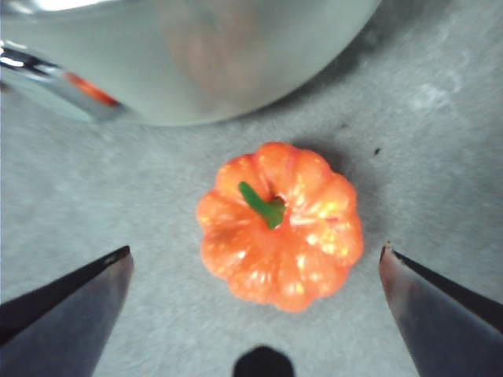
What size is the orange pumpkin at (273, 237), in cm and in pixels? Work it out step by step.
Physical size ≈ 7.7 cm
Edge pixels: (236, 296), (324, 159)
Apparent size = √((324 − 236)² + (296 − 159)²) = 163 px
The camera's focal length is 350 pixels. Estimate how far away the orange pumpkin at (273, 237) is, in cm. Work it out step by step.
Distance = focal length × physical size / apparent size = 350 × 7.7 / 163 = 16.5 cm
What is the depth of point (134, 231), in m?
0.224
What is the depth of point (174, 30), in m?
0.107
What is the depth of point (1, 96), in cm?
24.5
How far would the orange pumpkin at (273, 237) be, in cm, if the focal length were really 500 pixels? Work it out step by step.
Distance = focal length × physical size / apparent size = 500 × 7.7 / 163 = 23.6 cm
